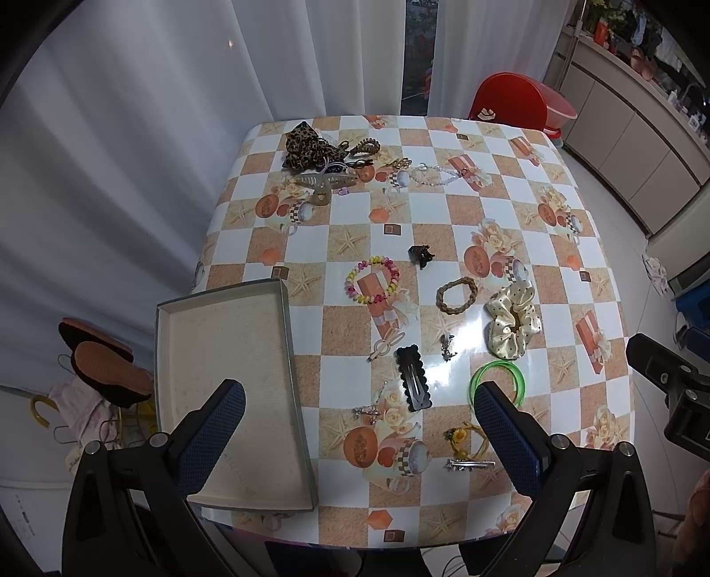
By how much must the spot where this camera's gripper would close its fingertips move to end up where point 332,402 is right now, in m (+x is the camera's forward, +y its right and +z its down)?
(0.190, -0.032, 0.088)

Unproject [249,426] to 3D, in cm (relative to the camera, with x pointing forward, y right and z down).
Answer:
(30.5, -13.9, 15.8)

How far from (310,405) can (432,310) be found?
199 mm

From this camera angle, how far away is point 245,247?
0.40 meters

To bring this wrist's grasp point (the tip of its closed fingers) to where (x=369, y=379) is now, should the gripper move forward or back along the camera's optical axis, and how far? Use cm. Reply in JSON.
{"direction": "forward", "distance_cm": 19.8}

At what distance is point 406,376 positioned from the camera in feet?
1.06

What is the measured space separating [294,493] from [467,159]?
624 mm

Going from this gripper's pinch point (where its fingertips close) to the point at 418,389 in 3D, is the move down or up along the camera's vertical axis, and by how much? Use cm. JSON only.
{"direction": "down", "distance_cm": 7.2}

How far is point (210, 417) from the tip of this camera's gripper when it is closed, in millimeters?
72

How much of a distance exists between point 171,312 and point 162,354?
0.07 m

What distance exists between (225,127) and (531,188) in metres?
0.68

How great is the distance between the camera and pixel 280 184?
44.4 cm

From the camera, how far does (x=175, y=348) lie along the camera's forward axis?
0.34 metres

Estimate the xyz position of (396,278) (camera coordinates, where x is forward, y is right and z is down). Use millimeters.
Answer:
(366, 51, -33)

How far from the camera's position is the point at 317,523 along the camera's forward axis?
0.26 metres

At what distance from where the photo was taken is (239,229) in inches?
16.23

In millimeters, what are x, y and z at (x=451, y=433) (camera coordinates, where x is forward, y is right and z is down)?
(297, 115, 162)

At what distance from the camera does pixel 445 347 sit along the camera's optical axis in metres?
0.34

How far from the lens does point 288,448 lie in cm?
29.7

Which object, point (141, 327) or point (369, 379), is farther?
point (141, 327)

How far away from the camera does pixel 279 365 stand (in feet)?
1.09

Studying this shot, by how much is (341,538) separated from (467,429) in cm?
21.7

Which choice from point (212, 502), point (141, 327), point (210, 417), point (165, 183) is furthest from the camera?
point (141, 327)

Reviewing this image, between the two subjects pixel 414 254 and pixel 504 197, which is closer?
pixel 414 254

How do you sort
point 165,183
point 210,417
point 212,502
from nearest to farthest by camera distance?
point 210,417 → point 212,502 → point 165,183

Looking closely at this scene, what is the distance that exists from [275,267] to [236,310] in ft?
0.28

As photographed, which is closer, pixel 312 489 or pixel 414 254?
pixel 312 489
